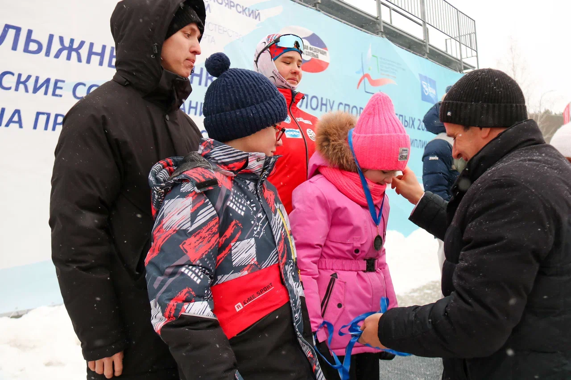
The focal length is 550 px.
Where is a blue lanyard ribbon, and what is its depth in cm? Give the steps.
Position in the image: (366, 185)
Opposite edges: (349, 130), (378, 223)
Size in pixels = √((378 - 349)² + (223 - 130)²) = 97 px
Real size ≈ 31.9 cm
Depth = focal length · real size / size in pixels = 550 · 31.9 / 97 = 180.9 cm
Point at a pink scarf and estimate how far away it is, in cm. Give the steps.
Position in the image: (353, 185)
Opposite edges: (319, 169), (382, 199)
Size in pixels = √((382 - 319)² + (199 - 169)²) = 70 px
Real size ≈ 22.5 cm
Depth = focal length · real size / size in pixels = 550 · 22.5 / 70 = 176.8 cm
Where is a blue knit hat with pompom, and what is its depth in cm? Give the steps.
Position in the image: (240, 101)
Opposite edges: (204, 65), (271, 125)
Size in pixels = √((271 - 204)² + (125 - 65)²) = 90 px
Real size ≈ 24.1 cm
Depth = focal length · real size / size in pixels = 550 · 24.1 / 90 = 147.3 cm
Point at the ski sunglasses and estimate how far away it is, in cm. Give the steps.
Position in the image: (285, 44)
Opposite edges: (258, 53), (303, 40)
Size in pixels = √((303 - 258)² + (53 - 40)²) = 47 px
Real size ≈ 18.6 cm
Depth = focal length · real size / size in pixels = 550 · 18.6 / 47 = 217.7 cm
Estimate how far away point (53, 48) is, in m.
2.544
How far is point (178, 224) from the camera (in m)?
1.274
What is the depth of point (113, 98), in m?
1.462
